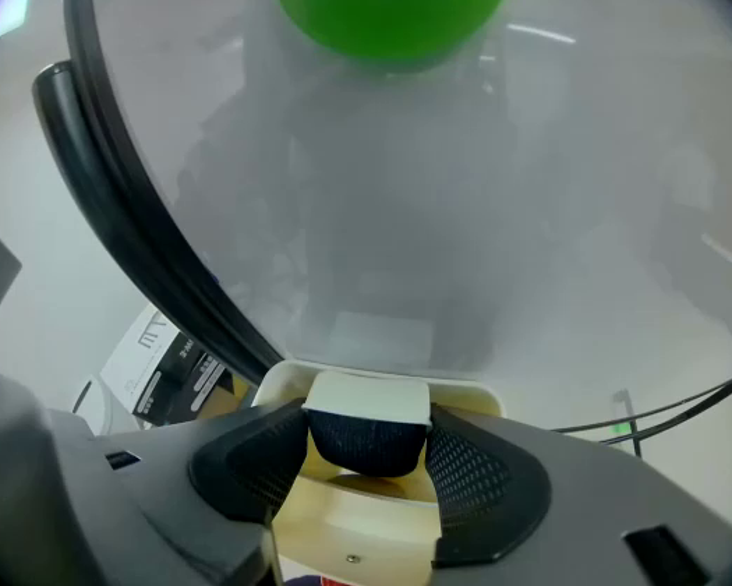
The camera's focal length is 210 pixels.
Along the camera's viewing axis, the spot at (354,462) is 3.5 inches out.
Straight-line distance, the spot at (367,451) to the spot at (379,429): 0.6 inches.
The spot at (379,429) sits 3.4 inches from the camera.
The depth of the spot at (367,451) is 3.5 inches.
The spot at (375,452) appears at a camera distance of 3.4 inches.
